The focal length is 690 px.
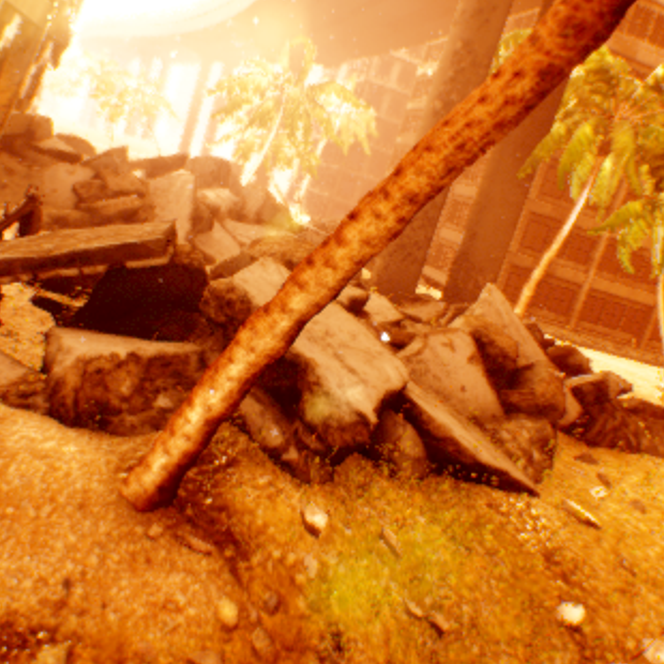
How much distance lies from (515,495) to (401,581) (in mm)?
3193

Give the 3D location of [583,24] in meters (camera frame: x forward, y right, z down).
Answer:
(3.30, 1.21, -1.50)

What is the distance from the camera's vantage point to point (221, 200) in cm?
2477

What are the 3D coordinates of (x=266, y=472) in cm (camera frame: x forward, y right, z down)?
(783, -76, 157)

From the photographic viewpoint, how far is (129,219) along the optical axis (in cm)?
2001

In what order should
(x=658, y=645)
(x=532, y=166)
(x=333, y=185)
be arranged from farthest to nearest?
1. (x=333, y=185)
2. (x=532, y=166)
3. (x=658, y=645)

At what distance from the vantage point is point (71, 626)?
225 inches

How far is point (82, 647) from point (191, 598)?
3.43 feet

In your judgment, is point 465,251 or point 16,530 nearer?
point 16,530

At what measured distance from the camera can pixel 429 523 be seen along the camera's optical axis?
827 centimetres

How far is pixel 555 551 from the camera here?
9.26 metres

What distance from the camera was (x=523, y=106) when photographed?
3687mm

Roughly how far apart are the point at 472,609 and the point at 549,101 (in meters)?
20.1

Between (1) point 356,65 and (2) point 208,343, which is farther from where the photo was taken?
(1) point 356,65

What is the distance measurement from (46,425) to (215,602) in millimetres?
2660

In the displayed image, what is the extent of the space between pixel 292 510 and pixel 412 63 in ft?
226

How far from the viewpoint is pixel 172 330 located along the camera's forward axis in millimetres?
10398

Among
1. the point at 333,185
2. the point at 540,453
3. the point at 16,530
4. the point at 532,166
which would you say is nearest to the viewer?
the point at 16,530

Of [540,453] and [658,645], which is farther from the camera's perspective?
[540,453]

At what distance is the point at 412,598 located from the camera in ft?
24.3

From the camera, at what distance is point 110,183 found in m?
20.0

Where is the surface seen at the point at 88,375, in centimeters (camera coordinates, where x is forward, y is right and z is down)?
(788, -283, 49)

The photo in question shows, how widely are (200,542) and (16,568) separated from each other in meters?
1.60
